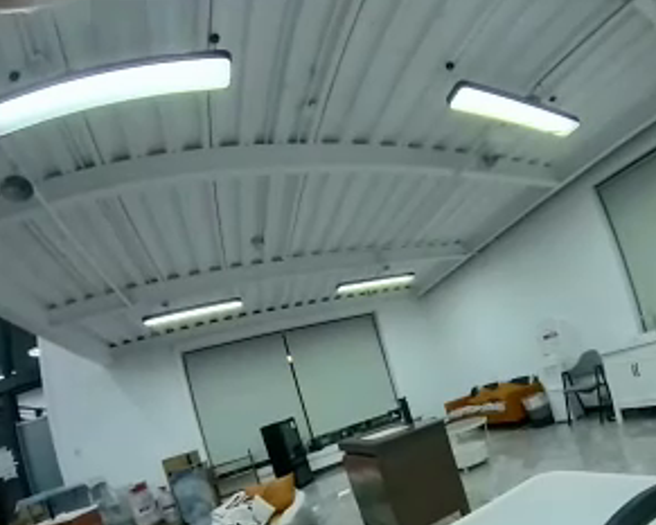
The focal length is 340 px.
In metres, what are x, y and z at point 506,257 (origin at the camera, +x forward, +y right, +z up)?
(4.473, 2.469, 0.174)

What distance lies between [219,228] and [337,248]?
148.5 cm

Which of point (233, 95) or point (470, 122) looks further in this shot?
point (470, 122)

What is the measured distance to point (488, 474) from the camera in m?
2.332

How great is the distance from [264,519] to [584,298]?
413.6cm

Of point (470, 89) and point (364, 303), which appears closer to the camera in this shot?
point (470, 89)

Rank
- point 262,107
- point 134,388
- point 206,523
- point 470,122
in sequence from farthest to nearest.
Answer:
point 134,388, point 206,523, point 470,122, point 262,107

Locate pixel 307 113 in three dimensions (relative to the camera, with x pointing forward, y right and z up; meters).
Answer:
(2.447, -0.164, 1.016)

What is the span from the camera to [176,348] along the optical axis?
5.300m

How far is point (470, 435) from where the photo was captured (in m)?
2.838

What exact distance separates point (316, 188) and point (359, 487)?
249.4 cm

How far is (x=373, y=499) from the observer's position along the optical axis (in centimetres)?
168.2

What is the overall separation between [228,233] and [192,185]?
79.0cm

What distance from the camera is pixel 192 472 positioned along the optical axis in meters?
4.154

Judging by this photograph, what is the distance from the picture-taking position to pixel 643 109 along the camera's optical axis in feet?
7.791

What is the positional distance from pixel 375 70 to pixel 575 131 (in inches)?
84.74

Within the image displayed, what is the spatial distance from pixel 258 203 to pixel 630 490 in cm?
324.3

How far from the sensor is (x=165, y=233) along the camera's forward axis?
3.238 m

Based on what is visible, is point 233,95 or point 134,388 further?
point 134,388

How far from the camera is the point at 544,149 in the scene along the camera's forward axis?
312.0 cm

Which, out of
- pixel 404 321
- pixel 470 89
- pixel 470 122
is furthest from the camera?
pixel 404 321

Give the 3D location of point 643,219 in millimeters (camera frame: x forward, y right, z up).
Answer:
(2607, 3058, 683)

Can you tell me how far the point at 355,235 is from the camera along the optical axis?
4152mm
